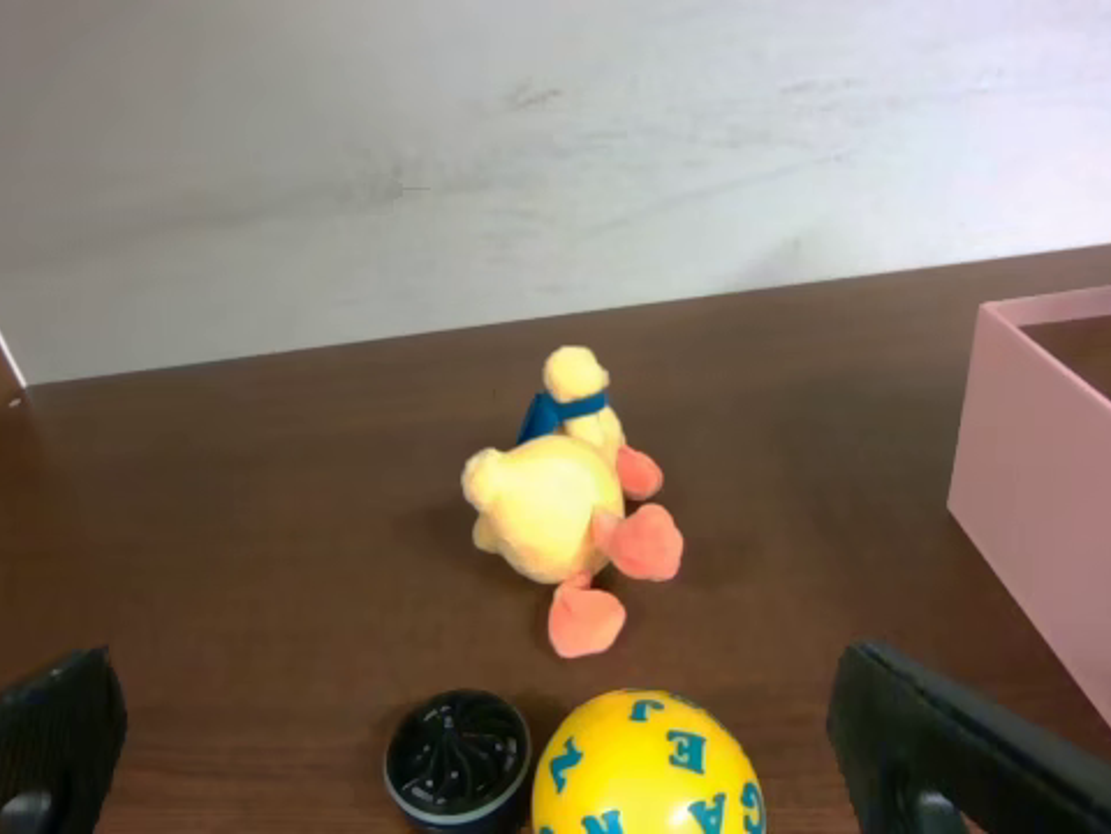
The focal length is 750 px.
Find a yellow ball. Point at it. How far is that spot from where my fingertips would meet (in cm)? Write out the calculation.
Where the fingertips would meet: pixel (474, 684), depth: about 9.5 cm
Yellow ball: pixel (646, 772), depth: about 20.8 cm
Ahead = object depth - fingertip depth = 20.8 - 9.5 = 11.3 cm
Right of the fingertips: about 4.7 cm
Down from the fingertips: about 6.4 cm
Distance = sqrt(ahead^2 + right^2 + down^2) = sqrt(11.3^2 + 4.7^2 + 6.4^2) = 13.8 cm
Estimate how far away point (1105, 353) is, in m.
0.296
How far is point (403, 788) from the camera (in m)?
0.249
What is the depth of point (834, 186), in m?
0.557
